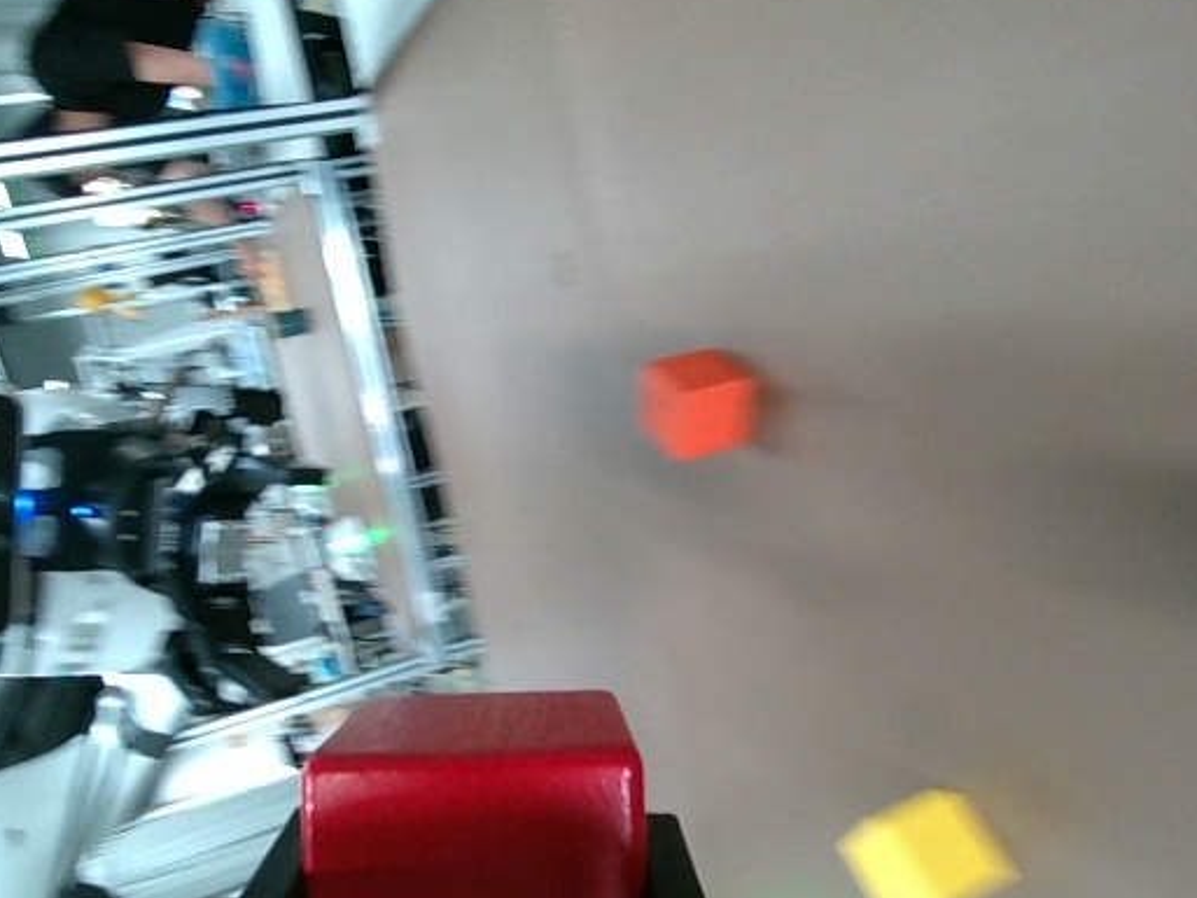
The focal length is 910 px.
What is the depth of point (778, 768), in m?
0.667
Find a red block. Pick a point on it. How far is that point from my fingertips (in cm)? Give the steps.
Where the fingertips would meet: at (492, 857), depth ≈ 16.4 cm
Red block: at (470, 822), depth ≈ 13.3 cm
Forward = object depth - fingertip depth = 13.3 - 16.4 = -3.1 cm
Right of the fingertips ≈ -0.1 cm
Down from the fingertips ≈ -1.6 cm
Total distance = √(forward² + right² + down²) = √((-3.1)² + (-0.1)² + (-1.6)²) = 3.5 cm
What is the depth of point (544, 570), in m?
1.079
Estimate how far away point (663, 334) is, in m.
0.648
